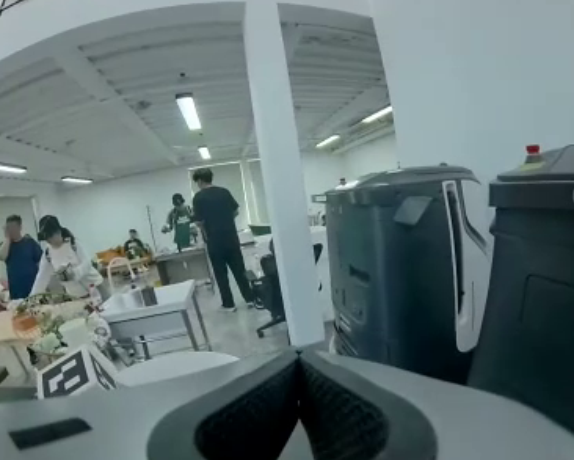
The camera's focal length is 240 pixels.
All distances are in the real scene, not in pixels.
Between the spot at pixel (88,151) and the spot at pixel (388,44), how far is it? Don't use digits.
seventeen feet
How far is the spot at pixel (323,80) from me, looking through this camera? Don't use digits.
ten feet
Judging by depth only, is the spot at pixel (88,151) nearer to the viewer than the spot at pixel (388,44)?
no
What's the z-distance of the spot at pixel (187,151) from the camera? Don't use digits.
fifteen feet
